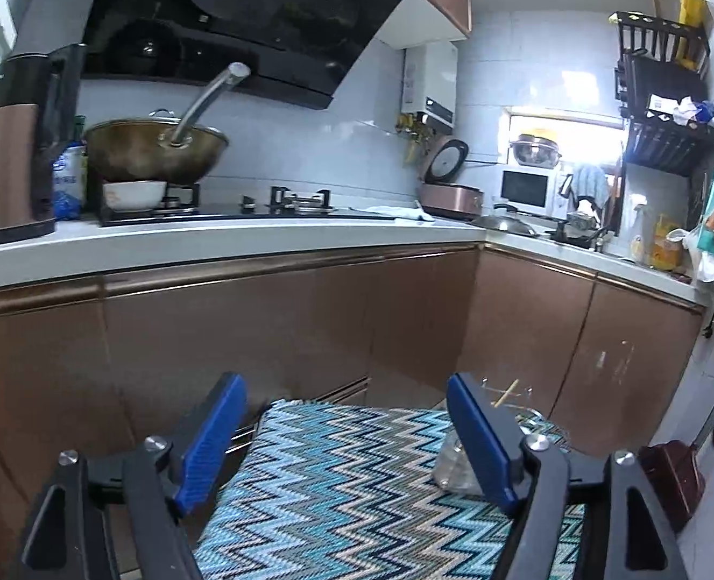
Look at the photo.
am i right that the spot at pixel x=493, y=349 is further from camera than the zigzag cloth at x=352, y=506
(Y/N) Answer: Y
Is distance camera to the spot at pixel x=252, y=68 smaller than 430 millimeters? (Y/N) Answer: N
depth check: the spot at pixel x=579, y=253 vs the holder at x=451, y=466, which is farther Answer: Probably the spot at pixel x=579, y=253.
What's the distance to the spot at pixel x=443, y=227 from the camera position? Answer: Roughly 888 millimeters from the viewpoint.
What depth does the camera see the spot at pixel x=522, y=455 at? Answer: Maybe 79 millimeters.
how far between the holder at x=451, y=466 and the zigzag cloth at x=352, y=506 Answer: It's about 150 millimeters.
